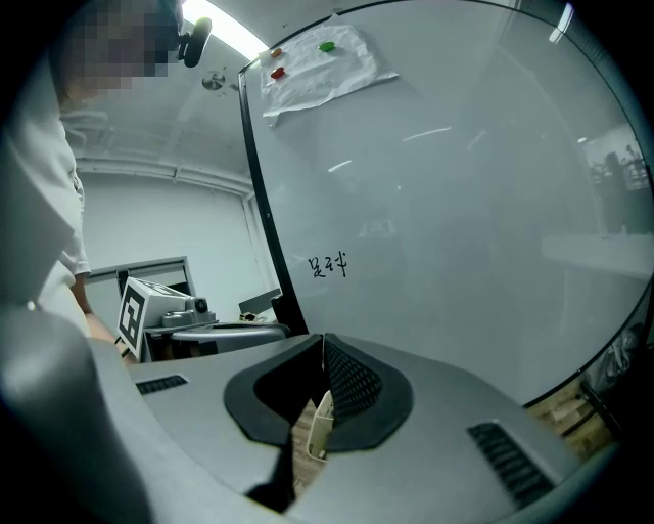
Do you think the glossy whiteboard near x=460, y=205 or the surface at x=291, y=143 is closer to the camera?
The glossy whiteboard near x=460, y=205
Do you think the surface at x=249, y=305 or the surface at x=323, y=170 is closer to the camera?
The surface at x=323, y=170
Do you think the surface at x=337, y=177 or the surface at x=280, y=257 is closer to the camera?
The surface at x=337, y=177
Do you think the surface at x=264, y=140 or the surface at x=206, y=155 is closer to the camera?
The surface at x=264, y=140
What's the distance between the surface at x=337, y=177 and the glossy whiteboard near x=460, y=205? In cm, please.
About 13.7 cm
Q: distance between the surface at x=323, y=170 and the surface at x=249, y=305? In cm, please.
About 223.4 cm
